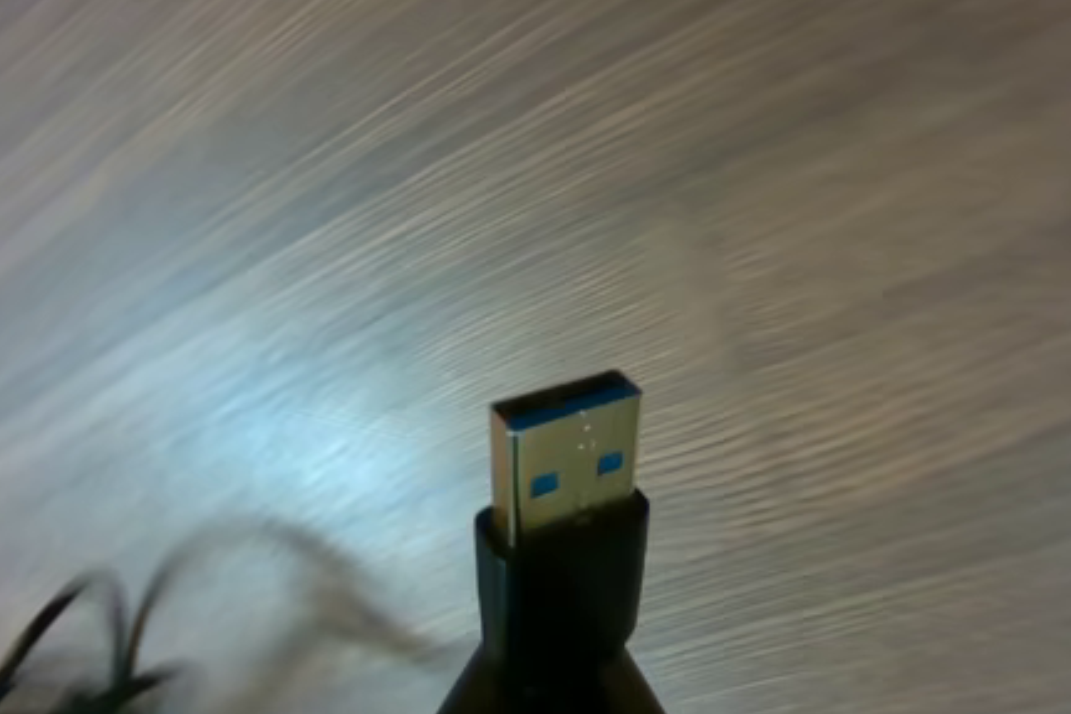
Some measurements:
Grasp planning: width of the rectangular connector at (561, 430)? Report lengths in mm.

roughly 14 millimeters

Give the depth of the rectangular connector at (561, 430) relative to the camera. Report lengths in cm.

The depth is 7 centimeters.

